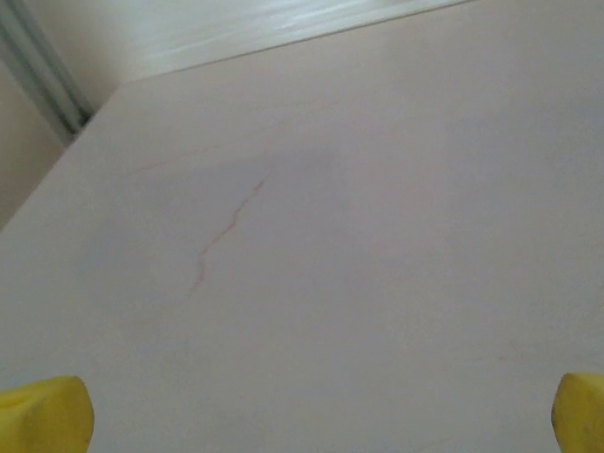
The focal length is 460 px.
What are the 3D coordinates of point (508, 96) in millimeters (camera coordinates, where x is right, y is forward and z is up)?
(129, 284, 81)

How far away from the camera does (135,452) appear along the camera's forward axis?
0.180m

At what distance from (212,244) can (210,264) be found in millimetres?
15

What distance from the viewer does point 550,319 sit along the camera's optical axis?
0.559ft

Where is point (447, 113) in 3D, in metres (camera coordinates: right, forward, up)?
(0.092, 0.290, 0.072)

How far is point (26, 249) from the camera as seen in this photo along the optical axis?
1.026ft

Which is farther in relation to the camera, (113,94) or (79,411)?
(113,94)

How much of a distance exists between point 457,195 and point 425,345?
0.293 feet

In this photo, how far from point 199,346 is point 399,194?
0.128 metres

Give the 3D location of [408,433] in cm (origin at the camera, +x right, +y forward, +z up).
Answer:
(3.6, 15.6, -7.1)

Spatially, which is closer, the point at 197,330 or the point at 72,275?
the point at 197,330

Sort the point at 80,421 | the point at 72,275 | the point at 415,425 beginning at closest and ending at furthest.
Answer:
the point at 80,421 < the point at 415,425 < the point at 72,275

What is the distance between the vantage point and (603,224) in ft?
0.639

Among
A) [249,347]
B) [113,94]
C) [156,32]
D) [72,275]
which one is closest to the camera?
[249,347]

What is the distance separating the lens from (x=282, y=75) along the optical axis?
40.2 cm

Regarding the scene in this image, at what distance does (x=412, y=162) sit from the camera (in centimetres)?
26.4

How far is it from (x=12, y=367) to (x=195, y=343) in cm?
10.1

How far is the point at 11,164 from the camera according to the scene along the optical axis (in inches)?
17.09

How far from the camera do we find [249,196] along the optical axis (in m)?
0.284

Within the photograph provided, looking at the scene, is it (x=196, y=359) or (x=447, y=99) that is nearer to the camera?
(x=196, y=359)

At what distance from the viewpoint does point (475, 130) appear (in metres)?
0.269

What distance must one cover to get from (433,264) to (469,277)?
1.7 cm

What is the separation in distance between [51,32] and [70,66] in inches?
1.43
